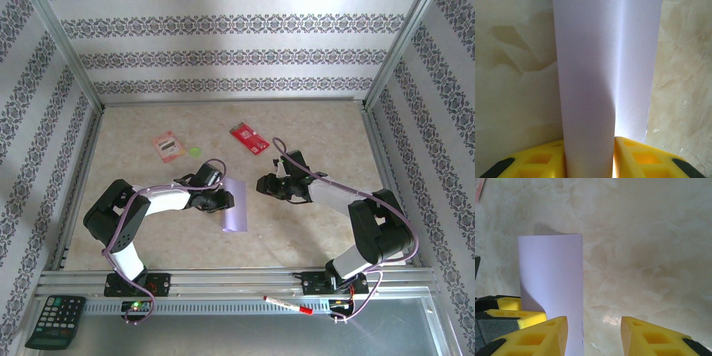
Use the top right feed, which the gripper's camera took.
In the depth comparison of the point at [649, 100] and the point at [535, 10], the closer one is the point at [535, 10].
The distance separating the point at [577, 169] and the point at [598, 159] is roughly 1.2 cm.
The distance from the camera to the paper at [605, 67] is 6.0 cm.
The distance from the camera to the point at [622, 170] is 7.2 cm.
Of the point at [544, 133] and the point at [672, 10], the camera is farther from the point at [672, 10].
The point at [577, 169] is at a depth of 7.2 cm.
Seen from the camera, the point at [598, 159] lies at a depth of 7.1 cm.
